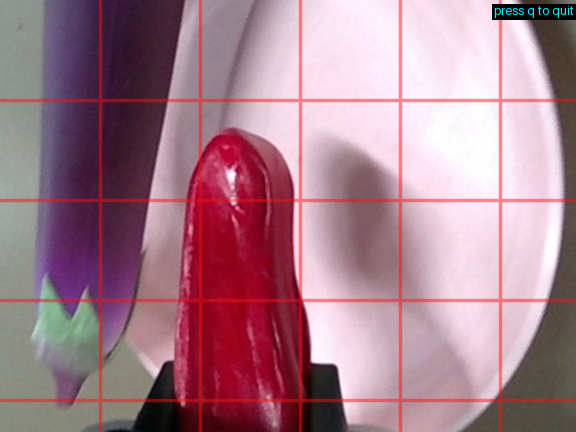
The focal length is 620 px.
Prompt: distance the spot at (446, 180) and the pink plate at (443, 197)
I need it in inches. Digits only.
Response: 0.2

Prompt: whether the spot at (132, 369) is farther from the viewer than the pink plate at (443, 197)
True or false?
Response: True

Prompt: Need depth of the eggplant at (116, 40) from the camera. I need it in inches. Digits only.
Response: 6.4

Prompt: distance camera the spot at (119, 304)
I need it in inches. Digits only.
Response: 8.5

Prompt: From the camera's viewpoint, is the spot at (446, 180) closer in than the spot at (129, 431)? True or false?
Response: False

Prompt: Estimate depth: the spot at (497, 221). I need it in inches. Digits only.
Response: 6.4

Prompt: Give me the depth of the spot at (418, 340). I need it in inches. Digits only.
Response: 7.4

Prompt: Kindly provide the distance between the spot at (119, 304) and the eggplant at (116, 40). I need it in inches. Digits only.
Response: 3.8

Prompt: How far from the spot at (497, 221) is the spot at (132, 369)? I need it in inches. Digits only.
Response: 8.2

